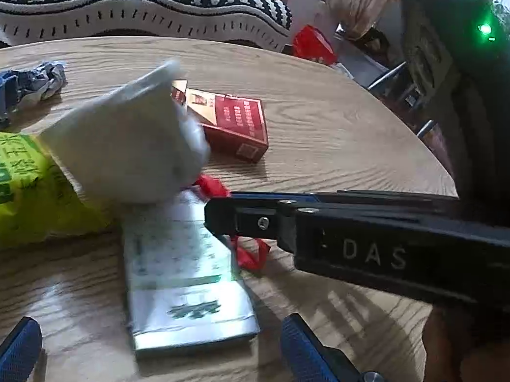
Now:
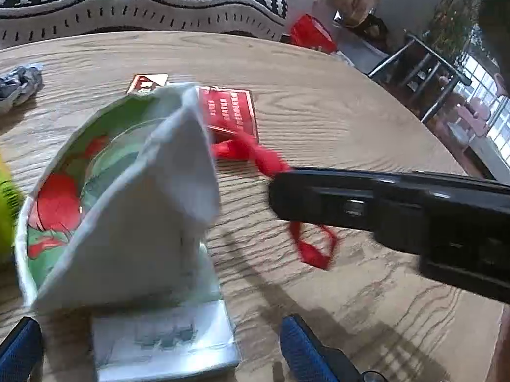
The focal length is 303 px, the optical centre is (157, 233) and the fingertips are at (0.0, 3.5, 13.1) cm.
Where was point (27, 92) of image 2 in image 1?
[54, 87]
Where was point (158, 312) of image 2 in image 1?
[188, 287]
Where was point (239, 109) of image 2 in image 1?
[251, 117]
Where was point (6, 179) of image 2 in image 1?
[53, 164]
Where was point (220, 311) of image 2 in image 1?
[240, 288]
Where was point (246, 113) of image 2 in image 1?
[257, 120]
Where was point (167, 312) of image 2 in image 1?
[195, 287]
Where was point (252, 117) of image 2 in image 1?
[263, 125]
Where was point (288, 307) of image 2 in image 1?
[295, 291]
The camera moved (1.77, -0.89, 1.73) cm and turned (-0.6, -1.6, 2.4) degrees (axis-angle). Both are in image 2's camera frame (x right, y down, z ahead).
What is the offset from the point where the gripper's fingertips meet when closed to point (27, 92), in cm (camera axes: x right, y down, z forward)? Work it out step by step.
In image 1: (54, 87)
Lens distortion: too large to triangulate
Depth by eye ≈ 20.2 cm
Right of the camera ≈ -10.1 cm
Down from the camera ≈ -11.0 cm
Offset = (right, down, depth) − fingertips = (-10.1, -11.0, 20.2) − (0.0, 3.5, 13.1) = (-10.1, -14.5, 7.1) cm
Would closing now pinch that exact spot? no
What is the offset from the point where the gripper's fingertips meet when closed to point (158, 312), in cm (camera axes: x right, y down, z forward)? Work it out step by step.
In image 1: (188, 287)
Lens distortion: small
Corrected for the turn = (188, 287) rotated by (0.6, 1.6, -2.4) degrees = (199, 282)
Disparity in x = 199 − 158 = 41 px
Pixels from centre = 199 − 157 = 42 px
Depth = (focal length × move right − pixels from centre × move ahead) / disparity = (303 × 1.77 − 42 × 1.73) / 41 = (536.31 − 72.66) / 41 = 463.65 / 41 = 11.3 cm
Right of the camera = (x − centre x) × depth / focal length = (158 − 157) × 11.3 / 303 = 0.0 cm
Down from the camera = (y − centre y) × depth / focal length = (312 − 233) × 11.3 / 303 = 2.9 cm
Offset = (right, down, depth) − fingertips = (0.0, 2.9, 11.3) − (0.0, 3.5, 13.1) = (0.0, -0.6, -1.8) cm
Would closing now pinch that exact spot? yes
